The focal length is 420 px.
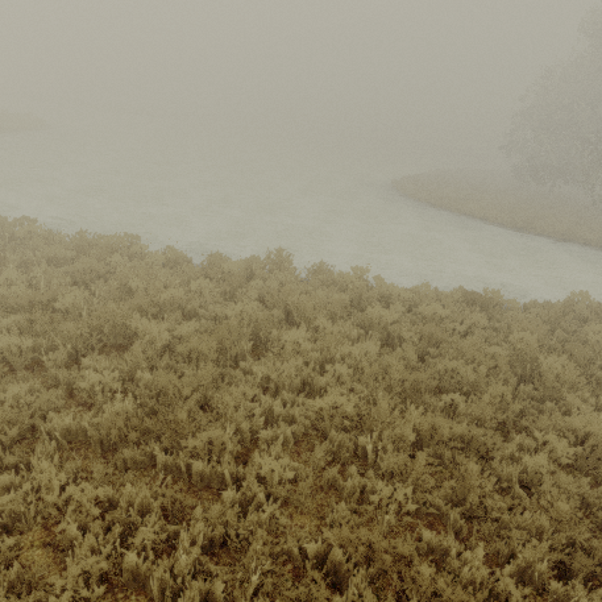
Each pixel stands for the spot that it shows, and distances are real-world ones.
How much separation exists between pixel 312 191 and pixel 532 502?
22.5 m

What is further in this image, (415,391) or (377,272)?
(377,272)

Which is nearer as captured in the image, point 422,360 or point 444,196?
point 422,360

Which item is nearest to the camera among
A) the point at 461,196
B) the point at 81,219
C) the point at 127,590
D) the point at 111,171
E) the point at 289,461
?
the point at 127,590

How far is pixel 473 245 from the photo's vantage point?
18.0m

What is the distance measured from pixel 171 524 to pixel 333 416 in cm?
238

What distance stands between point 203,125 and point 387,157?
98.2 feet

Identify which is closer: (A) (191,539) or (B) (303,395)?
(A) (191,539)

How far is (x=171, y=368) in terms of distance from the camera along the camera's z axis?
256 inches

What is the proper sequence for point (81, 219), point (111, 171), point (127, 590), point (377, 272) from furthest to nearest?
1. point (111, 171)
2. point (81, 219)
3. point (377, 272)
4. point (127, 590)

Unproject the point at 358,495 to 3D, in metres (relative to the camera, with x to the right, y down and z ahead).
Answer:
(0.66, 2.18, 4.65)

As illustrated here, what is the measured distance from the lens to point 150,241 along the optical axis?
12988 mm

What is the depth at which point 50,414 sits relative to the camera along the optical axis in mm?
5191

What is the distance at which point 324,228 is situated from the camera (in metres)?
17.7

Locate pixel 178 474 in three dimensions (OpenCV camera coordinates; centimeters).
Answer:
(-137, 197, 482)

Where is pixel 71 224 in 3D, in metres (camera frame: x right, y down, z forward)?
(-7.11, -2.38, 13.65)

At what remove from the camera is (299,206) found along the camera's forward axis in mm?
21119

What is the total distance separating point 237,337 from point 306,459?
94.4 inches

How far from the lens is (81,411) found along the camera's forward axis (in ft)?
18.5

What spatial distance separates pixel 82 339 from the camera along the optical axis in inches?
257

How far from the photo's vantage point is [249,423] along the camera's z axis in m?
5.44
